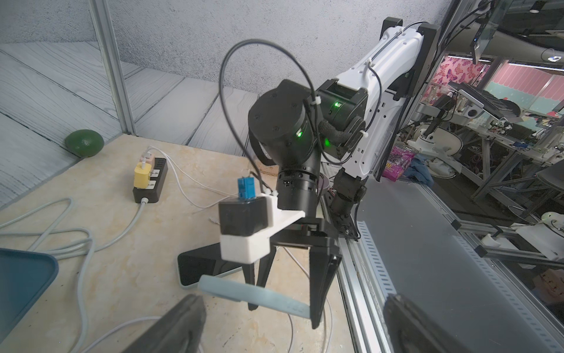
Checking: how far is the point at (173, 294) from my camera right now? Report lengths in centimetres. About 33.7 cm
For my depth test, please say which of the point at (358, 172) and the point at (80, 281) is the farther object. The point at (358, 172)
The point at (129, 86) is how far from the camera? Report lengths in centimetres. About 62.5 cm
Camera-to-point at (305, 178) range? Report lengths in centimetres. About 23.1 cm
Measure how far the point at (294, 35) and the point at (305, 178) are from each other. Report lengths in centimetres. About 57.2 cm
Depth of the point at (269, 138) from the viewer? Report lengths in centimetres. About 17.8 cm
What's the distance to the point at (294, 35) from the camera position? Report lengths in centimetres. About 61.1 cm
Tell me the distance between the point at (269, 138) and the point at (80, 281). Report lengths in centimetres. About 38.7 cm
